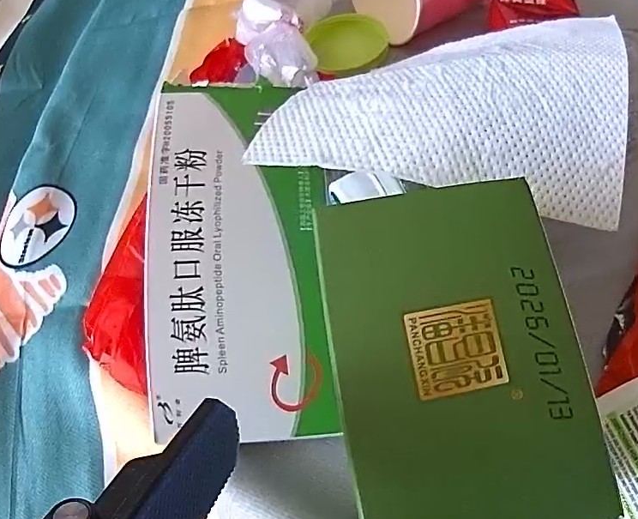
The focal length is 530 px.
Q: Point to a white-and-green medicine box. It may not be in the frame, in which case answer "None".
A: column 222, row 289
Q: Between the green lid at column 346, row 40 and the surface at column 376, row 57, what's the distance in m? Answer in a sentence. It may not be in the frame, in which case answer "None".
A: The direct distance between the green lid at column 346, row 40 and the surface at column 376, row 57 works out to 0.030 m.
Q: What's the camera's distance to the surface at column 342, row 416 in m? Answer in a sentence.
A: From the lens, the surface at column 342, row 416 is about 0.119 m away.
Q: What's the range from the camera to the surface at column 588, row 176 in m? Answer in a sentence.
A: The distance between the lens and the surface at column 588, row 176 is 0.163 m.
